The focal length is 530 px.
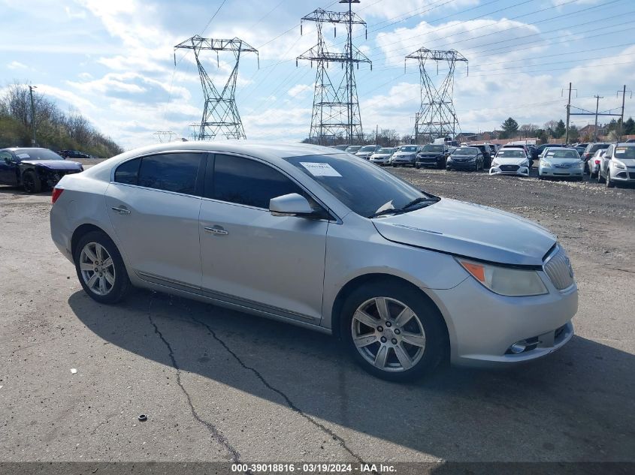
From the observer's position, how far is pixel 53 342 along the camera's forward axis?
176 inches

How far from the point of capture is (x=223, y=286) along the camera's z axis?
4.46 meters

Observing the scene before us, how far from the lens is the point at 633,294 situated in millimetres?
5824

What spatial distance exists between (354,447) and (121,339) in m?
2.45

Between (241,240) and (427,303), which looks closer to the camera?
(427,303)

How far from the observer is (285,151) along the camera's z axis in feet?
15.2

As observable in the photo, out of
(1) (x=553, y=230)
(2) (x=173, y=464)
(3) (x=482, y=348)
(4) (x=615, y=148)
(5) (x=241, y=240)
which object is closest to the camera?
(2) (x=173, y=464)

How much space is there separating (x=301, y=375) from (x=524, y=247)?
71.1 inches

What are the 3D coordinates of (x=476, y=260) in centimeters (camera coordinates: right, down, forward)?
(103, 15, 344)

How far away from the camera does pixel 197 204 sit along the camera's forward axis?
458 cm

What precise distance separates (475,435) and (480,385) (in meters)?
0.68

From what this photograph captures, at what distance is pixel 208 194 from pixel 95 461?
234 centimetres

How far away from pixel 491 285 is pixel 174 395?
2.20 meters

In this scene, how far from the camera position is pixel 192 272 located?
4.64 metres

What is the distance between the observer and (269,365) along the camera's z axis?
13.2 feet

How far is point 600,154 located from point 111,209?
955 inches

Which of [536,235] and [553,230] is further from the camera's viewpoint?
[553,230]

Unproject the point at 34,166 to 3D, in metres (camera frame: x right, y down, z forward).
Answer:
(-9.04, -2.29, 17.08)

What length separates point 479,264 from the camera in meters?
3.43

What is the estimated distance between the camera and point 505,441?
305cm

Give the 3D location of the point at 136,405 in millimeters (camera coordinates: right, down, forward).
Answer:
(-1167, 1085, 3438)

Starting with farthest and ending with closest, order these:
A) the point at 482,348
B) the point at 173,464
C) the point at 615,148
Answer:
the point at 615,148 → the point at 482,348 → the point at 173,464

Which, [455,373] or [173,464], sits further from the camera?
[455,373]
